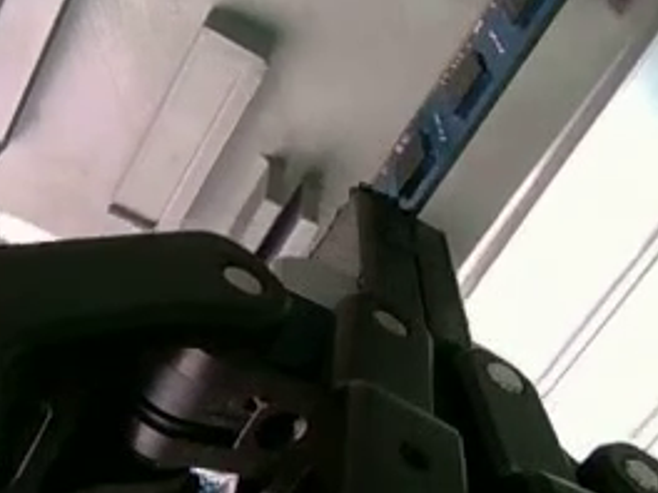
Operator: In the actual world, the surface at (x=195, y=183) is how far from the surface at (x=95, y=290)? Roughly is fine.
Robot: About 15 centimetres
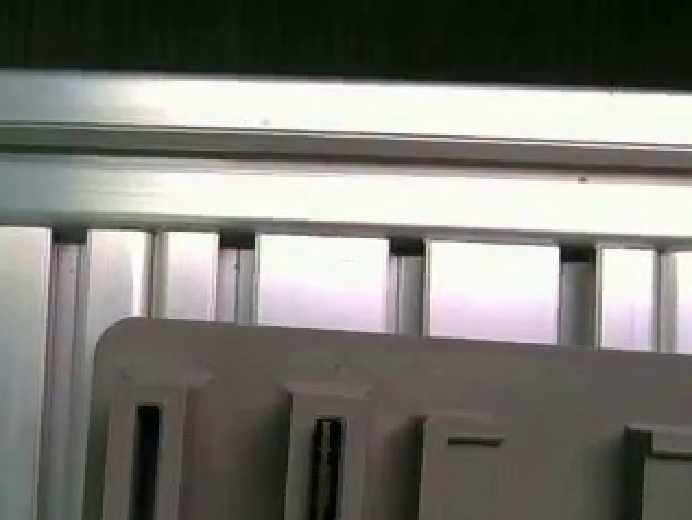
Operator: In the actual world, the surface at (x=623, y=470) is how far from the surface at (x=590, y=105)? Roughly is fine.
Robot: About 8 centimetres
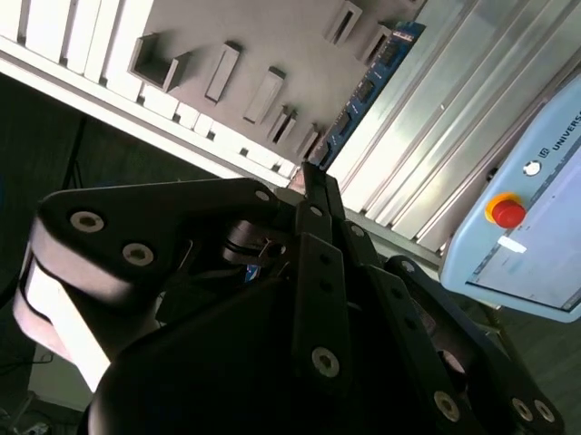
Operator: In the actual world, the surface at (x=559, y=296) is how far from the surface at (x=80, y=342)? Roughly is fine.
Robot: About 56 centimetres
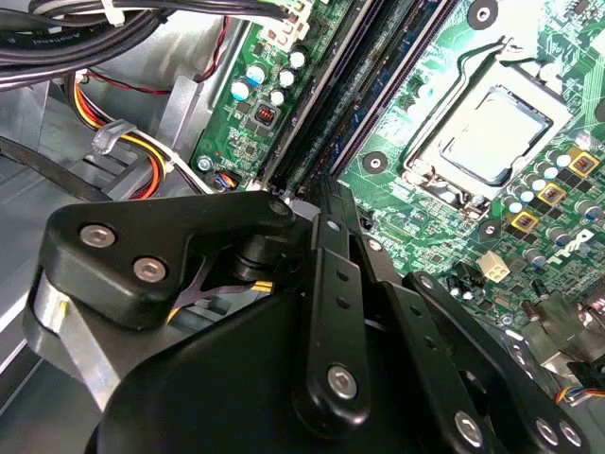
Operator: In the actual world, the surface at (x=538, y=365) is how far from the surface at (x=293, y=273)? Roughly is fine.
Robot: About 19 centimetres
